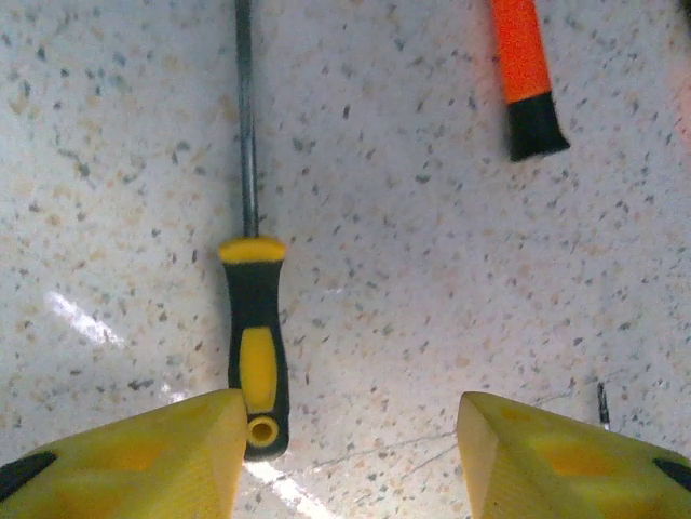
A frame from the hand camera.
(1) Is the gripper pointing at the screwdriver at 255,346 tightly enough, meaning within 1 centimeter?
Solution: No
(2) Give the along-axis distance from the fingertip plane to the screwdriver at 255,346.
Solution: Looks like 1.7 centimeters.
